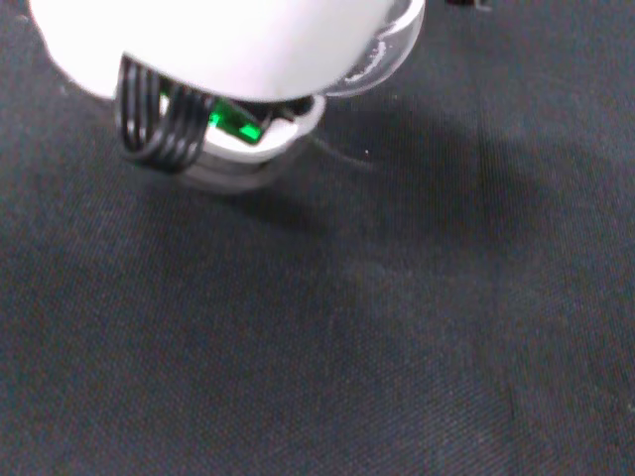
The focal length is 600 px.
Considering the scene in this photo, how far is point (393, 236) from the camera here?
124 mm

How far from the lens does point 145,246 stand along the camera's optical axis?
113 mm

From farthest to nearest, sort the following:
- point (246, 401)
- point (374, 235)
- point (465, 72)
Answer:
point (465, 72) > point (374, 235) > point (246, 401)

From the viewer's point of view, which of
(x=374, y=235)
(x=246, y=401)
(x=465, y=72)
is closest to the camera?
(x=246, y=401)

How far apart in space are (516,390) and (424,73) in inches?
3.41

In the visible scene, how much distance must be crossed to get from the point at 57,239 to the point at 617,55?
6.23 inches

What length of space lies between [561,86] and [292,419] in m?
0.12

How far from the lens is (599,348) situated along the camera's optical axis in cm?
11.5

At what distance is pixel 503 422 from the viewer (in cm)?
10.3

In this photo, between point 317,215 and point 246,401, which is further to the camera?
point 317,215

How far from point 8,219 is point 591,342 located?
0.11 m

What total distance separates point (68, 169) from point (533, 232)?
96 millimetres

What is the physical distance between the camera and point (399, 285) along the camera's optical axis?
4.58 inches

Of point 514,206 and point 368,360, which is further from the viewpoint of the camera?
point 514,206

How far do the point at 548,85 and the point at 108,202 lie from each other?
0.12m

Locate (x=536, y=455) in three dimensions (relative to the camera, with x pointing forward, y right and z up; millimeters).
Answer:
(100, 35, -36)

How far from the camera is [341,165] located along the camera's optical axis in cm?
13.3

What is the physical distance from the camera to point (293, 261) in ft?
0.38

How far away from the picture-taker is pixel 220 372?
10.1cm

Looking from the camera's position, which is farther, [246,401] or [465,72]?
[465,72]

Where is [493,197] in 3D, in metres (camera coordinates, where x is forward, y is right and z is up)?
(0.134, 0.038, 0.009)

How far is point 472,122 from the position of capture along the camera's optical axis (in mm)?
149

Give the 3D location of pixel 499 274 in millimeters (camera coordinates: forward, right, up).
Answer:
(122, 36, -7)
